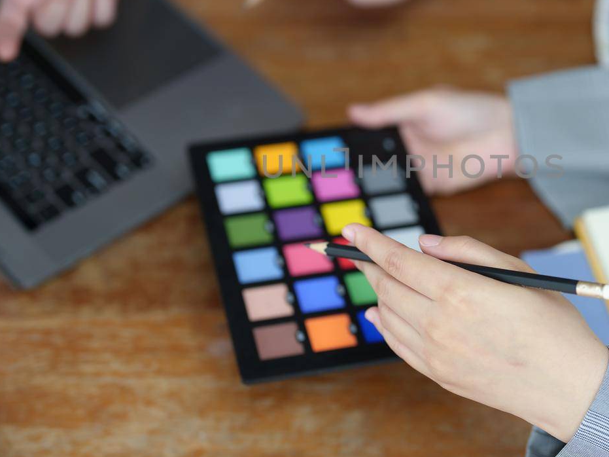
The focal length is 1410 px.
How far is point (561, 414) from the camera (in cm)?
76.6
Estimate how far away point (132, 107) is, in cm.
101.9
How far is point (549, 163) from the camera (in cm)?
101.6
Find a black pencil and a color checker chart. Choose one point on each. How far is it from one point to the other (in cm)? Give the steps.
Black pencil: at (494, 273), depth ≈ 76.5 cm
Color checker chart: at (292, 217), depth ≈ 93.3 cm
Difference in the image plane ≈ 12.7 cm
Depth difference = 93.3 - 76.5 = 16.8 cm
Total distance = √(difference in the image plane² + depth difference²) = √(12.7² + 16.8²) = 21.1 cm
